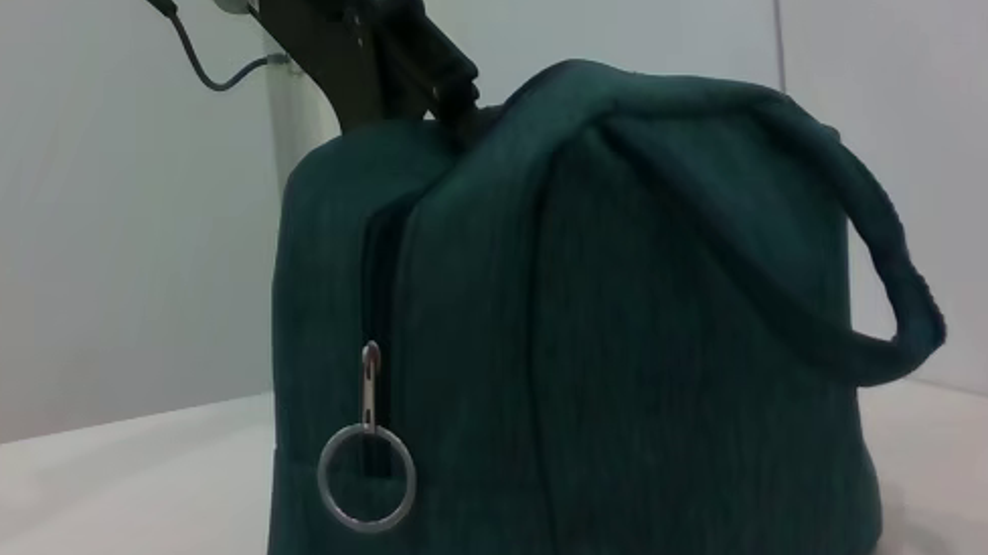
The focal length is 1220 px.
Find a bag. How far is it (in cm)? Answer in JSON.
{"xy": [598, 296], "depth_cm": 36.1}
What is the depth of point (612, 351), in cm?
36.3
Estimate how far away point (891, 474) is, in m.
0.556
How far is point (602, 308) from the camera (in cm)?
36.2
